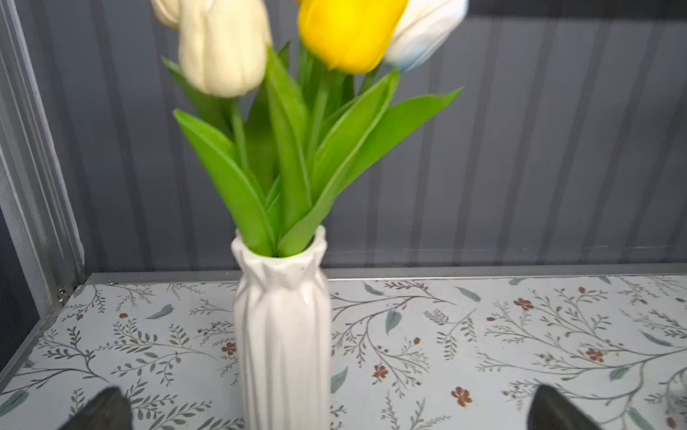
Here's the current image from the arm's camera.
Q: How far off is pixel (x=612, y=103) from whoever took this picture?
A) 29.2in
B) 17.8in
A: B
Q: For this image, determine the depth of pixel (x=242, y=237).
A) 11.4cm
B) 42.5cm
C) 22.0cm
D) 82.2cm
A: C
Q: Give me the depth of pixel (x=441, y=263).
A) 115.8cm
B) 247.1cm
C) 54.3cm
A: C
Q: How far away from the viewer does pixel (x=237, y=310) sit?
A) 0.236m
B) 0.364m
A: A
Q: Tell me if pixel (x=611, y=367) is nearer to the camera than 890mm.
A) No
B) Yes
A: B
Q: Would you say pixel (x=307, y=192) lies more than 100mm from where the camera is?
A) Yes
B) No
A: A
